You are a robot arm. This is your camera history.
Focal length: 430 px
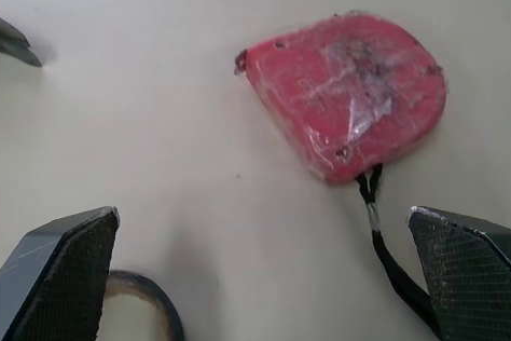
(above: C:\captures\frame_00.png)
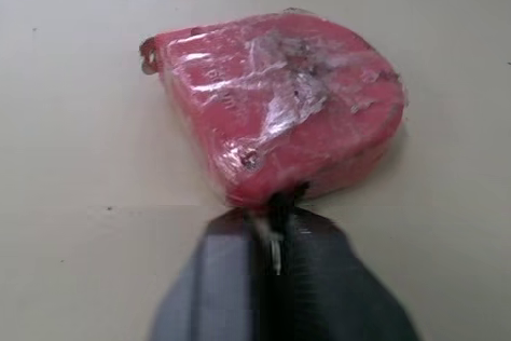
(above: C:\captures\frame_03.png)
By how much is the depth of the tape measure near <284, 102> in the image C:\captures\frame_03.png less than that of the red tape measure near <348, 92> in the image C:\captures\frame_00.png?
1.6 inches.
